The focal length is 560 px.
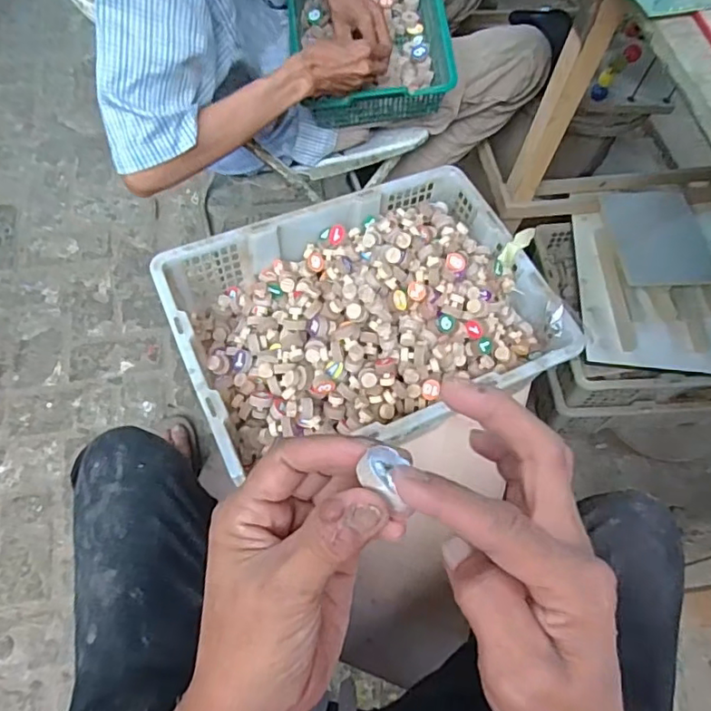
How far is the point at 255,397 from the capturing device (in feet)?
2.319

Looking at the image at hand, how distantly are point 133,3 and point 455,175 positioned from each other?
469mm

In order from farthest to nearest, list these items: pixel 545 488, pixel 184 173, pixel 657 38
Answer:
pixel 184 173 > pixel 657 38 > pixel 545 488

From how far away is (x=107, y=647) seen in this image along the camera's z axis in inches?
17.93

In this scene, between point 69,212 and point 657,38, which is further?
point 69,212

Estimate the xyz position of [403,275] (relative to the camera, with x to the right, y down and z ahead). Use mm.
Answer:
(62, -104, 729)

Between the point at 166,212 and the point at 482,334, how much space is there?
0.941 metres

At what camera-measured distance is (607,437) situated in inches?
45.26

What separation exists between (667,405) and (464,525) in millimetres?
974

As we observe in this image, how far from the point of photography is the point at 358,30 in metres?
0.813

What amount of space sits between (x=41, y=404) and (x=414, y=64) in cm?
93.5

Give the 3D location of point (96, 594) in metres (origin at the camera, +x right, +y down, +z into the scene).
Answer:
(-0.221, 0.204, 0.480)

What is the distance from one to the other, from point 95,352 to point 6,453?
253 mm

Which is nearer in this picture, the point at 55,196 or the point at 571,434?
the point at 571,434

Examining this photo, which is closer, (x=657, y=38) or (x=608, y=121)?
(x=657, y=38)

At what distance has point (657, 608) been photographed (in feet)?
1.657

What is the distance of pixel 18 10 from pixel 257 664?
1.963 metres

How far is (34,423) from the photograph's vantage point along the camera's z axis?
1.101 m

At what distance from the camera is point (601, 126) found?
1.032 meters

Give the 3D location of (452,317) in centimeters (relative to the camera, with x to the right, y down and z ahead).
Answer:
(12.6, -4.9, 72.7)

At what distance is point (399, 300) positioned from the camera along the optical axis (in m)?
0.718

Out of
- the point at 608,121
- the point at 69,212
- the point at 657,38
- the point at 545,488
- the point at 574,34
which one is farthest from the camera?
the point at 69,212

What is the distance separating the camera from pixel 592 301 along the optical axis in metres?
0.973
